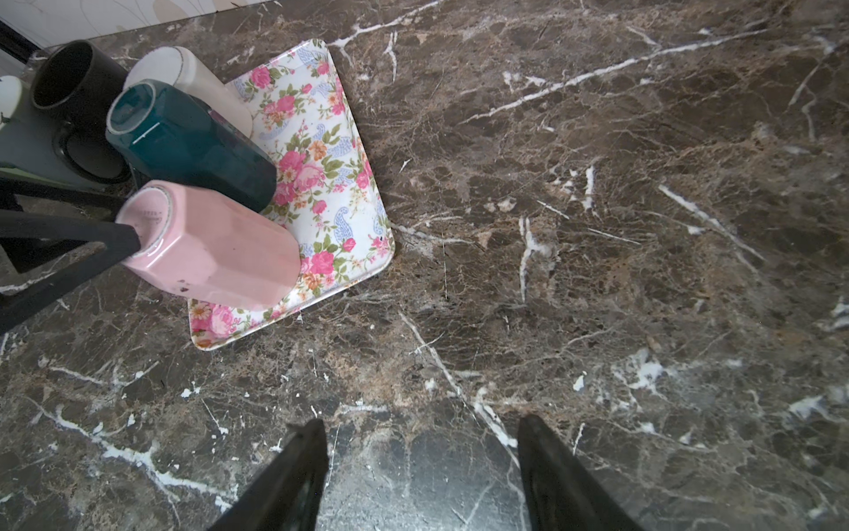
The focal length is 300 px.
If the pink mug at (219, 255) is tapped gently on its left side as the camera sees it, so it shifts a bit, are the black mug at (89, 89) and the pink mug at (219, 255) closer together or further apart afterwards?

Further apart

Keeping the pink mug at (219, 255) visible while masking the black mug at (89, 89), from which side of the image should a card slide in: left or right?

Left

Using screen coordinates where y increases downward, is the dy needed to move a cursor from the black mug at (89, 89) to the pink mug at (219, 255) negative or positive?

Positive

